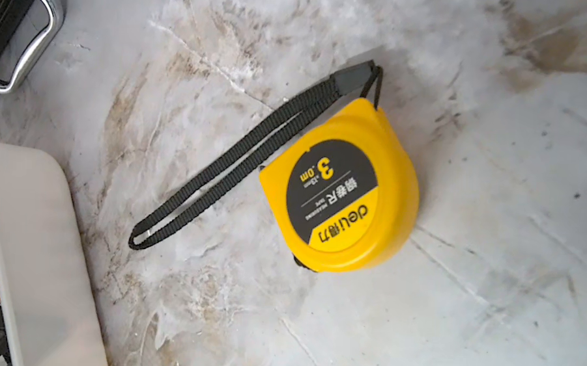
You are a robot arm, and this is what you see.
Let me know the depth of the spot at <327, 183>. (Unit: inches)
6.6
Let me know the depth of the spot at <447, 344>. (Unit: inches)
6.6
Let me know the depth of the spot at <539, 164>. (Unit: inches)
6.1
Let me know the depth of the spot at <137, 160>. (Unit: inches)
10.6
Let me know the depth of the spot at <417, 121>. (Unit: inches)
7.0
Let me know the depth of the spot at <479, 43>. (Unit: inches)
6.5
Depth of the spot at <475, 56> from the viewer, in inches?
6.6
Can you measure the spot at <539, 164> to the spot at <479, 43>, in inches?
1.8
